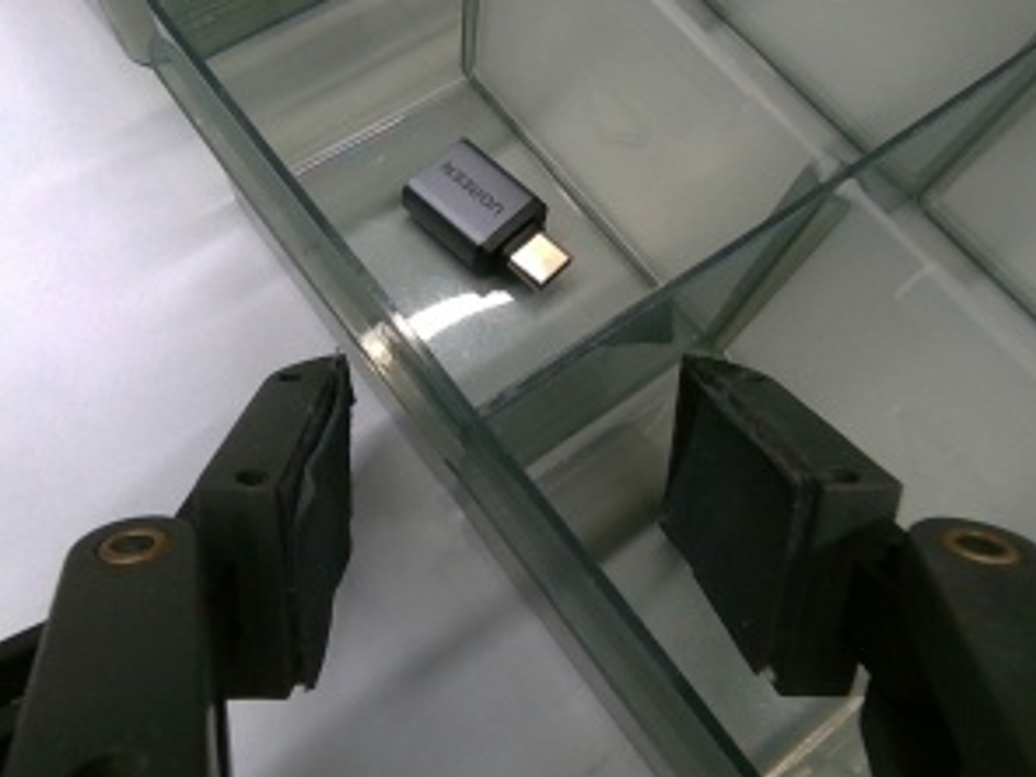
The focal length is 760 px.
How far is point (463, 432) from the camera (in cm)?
7.1
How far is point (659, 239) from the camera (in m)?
0.114
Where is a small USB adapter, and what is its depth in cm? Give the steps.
Pixel: (474, 204)
Edge pixels: (430, 168), (550, 275)
Span in pixels = √((550 − 430)² + (275 − 168)²) = 161 px
True span ≈ 2.5 cm
Depth = focal length × true span / span in pixels = 760 × 2.5 / 161 = 11.8 cm
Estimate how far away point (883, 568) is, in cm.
6.3
